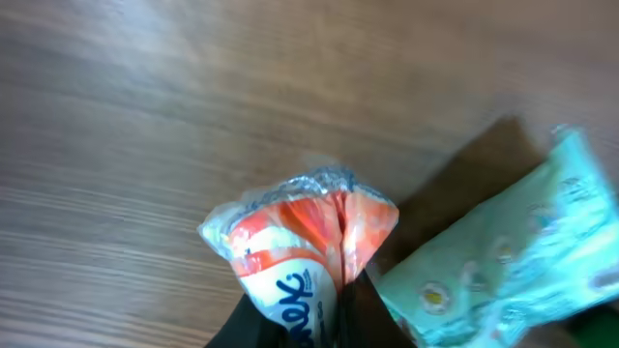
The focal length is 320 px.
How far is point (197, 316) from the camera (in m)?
0.169
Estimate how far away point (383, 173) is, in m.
0.156
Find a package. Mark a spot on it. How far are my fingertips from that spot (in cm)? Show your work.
Where the fingertips would meet: at (307, 286), depth ~ 9.5 cm
Package: at (518, 267), depth ~ 13.9 cm
Forward = object depth - fingertip depth = 13.9 - 9.5 = 4.4 cm
Right of the fingertips ~ 9.4 cm
Down from the fingertips ~ 0.8 cm
Total distance = sqrt(forward**2 + right**2 + down**2) = sqrt(4.4**2 + 9.4**2 + 0.8**2) = 10.4 cm
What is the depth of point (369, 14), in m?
0.138
